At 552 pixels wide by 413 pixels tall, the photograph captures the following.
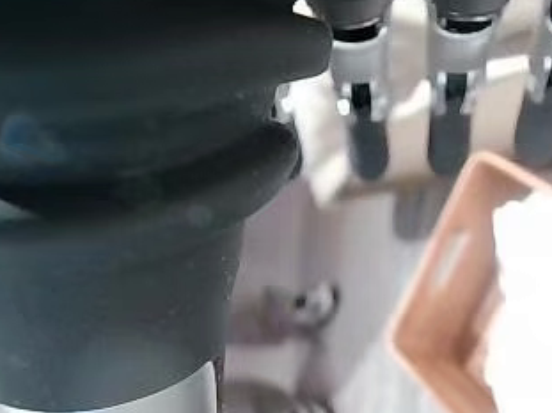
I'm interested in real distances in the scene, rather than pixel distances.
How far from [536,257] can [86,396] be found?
1.922 ft

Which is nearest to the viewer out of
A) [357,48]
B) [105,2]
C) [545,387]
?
[105,2]

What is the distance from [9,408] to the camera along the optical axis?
6.5cm

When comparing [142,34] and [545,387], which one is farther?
[545,387]

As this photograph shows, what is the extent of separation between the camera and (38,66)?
1.92 inches

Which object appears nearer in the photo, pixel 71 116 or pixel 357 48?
pixel 71 116

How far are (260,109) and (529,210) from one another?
581 mm

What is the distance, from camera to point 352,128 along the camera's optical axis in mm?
173

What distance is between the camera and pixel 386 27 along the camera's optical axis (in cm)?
13.8

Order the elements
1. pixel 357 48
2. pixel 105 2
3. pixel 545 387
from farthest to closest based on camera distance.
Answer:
pixel 545 387
pixel 357 48
pixel 105 2

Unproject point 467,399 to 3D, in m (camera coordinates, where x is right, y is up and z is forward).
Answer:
(0.235, -0.235, 0.645)

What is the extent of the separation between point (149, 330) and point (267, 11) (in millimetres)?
35

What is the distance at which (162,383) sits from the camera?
65 mm

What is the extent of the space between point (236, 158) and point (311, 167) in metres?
0.919

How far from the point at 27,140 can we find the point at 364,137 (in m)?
0.132

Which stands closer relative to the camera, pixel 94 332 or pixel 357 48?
pixel 94 332

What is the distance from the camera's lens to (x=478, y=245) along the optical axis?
0.688 metres

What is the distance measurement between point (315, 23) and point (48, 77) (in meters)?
0.032

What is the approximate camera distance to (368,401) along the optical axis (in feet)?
3.805

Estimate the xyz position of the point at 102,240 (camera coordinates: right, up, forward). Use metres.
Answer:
(-0.015, -0.003, 0.054)

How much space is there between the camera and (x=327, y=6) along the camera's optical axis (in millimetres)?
118

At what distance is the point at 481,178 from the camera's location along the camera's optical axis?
0.644m

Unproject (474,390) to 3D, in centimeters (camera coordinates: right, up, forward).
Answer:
(25.4, -23.4, 67.4)
